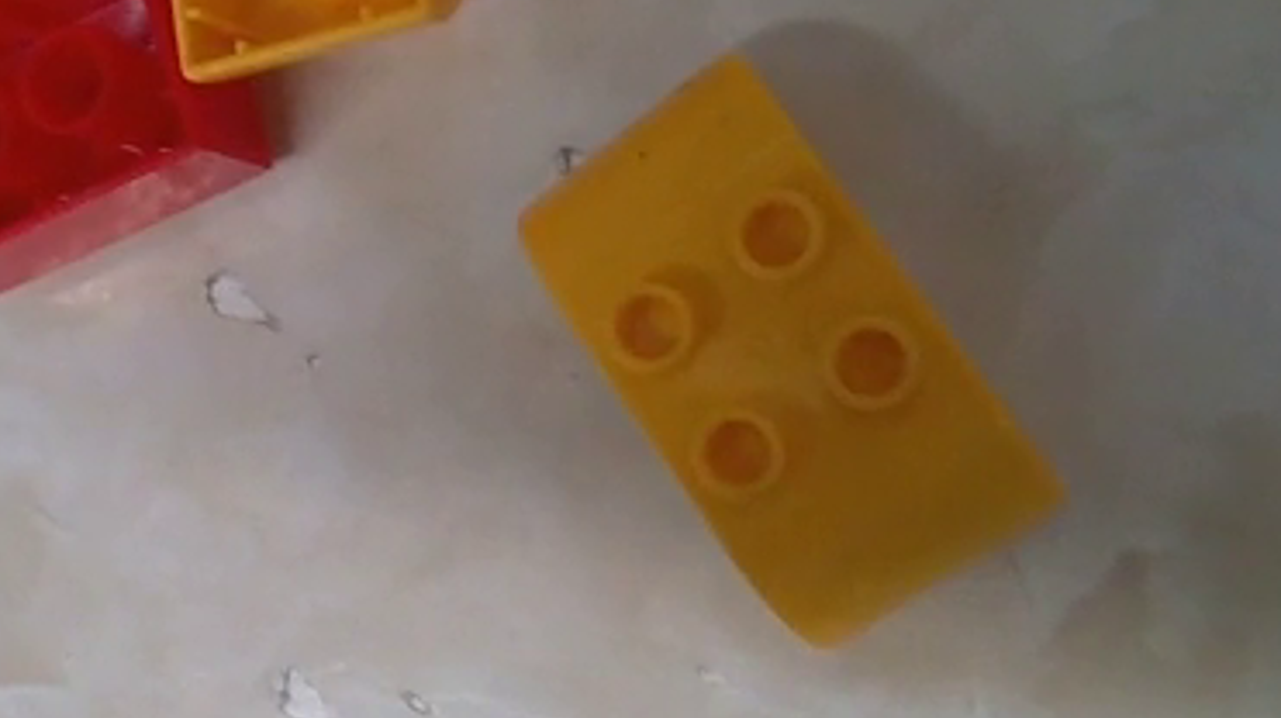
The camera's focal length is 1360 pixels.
(1) Let me know whether the orange lego near column 757, row 329 exceeds 0.8 inches in width. Answer yes or no.
Solution: Yes
(2) How far off is the orange lego near column 757, row 329 from whoever took this picture?
Solution: 5.6 inches
